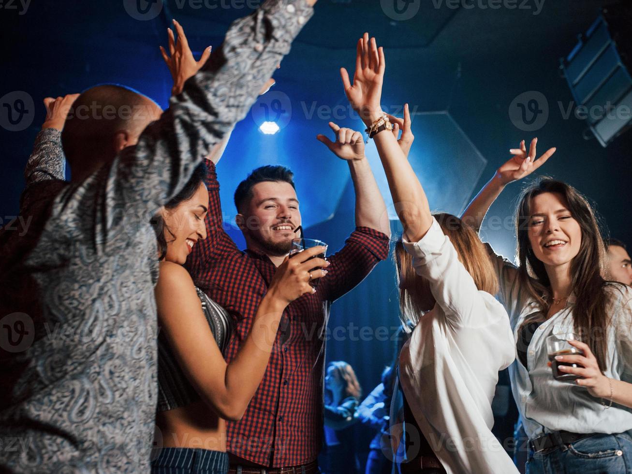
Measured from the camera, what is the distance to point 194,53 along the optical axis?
484 centimetres

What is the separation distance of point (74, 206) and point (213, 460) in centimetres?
71

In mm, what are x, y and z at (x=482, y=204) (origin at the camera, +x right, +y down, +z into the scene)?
(678, -133, 2148)

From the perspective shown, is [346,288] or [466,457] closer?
[466,457]

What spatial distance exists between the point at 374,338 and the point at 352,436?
135cm

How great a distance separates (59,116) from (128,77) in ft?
11.5

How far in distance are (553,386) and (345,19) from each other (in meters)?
3.87

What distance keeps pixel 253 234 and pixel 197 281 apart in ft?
1.04

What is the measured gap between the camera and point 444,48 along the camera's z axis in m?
5.06

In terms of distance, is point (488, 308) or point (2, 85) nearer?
point (488, 308)

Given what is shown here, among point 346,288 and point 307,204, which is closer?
point 346,288

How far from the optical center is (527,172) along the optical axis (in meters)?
2.16

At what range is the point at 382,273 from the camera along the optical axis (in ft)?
20.3

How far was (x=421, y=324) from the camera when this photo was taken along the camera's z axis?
5.12 ft

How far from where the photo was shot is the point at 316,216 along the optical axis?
557cm

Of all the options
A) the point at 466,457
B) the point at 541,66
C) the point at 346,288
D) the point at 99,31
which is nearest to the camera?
the point at 466,457

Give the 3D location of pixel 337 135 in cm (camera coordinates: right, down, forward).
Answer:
(8, -38, 198)

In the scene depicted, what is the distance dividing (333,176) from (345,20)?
1544 mm

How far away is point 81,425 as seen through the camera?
0.84 m

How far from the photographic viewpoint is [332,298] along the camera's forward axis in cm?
205

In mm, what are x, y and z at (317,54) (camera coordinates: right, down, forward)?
(18, -1737, 5006)

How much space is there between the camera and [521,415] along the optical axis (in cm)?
168

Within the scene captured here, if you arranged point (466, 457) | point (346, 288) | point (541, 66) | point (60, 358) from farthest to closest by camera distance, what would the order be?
point (541, 66), point (346, 288), point (466, 457), point (60, 358)
